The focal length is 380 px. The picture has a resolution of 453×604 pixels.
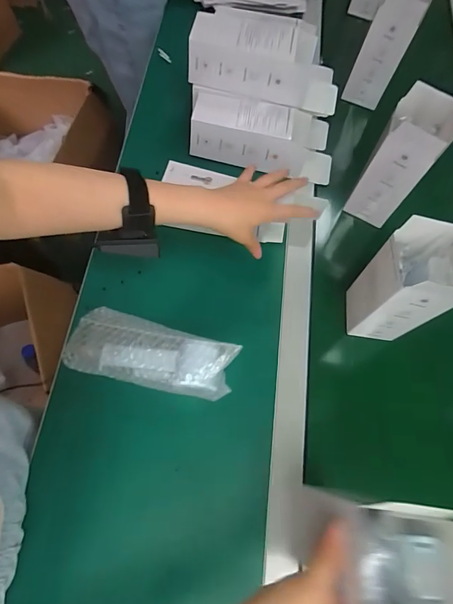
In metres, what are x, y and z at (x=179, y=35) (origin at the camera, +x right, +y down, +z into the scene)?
(-0.094, -0.535, 0.761)

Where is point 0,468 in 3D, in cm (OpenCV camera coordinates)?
(-23.0, 16.9, 38.8)

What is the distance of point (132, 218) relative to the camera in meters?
0.40

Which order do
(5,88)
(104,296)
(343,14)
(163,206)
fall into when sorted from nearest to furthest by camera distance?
(163,206), (104,296), (343,14), (5,88)

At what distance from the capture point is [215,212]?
0.43 meters

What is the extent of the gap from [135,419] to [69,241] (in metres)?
0.81

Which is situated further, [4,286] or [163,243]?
[4,286]

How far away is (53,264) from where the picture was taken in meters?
1.29

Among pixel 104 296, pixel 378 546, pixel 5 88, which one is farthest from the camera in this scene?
pixel 5 88

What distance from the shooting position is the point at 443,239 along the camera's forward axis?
422mm

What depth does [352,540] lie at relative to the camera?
296 millimetres

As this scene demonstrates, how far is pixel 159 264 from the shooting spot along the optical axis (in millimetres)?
584

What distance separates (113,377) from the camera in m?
0.49

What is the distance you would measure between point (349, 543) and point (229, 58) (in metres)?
0.64

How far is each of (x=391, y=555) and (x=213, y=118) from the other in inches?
23.13

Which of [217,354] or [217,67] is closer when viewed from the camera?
[217,354]

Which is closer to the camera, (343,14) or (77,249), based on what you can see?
(343,14)

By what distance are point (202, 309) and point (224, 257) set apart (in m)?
0.09

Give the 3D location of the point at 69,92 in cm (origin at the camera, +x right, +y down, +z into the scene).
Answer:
(-54.2, -72.2, 131.7)

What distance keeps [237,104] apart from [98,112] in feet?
3.05

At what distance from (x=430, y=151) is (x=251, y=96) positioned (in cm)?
30.3

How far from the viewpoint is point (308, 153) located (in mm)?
676

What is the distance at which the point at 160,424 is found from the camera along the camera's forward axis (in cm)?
51.0
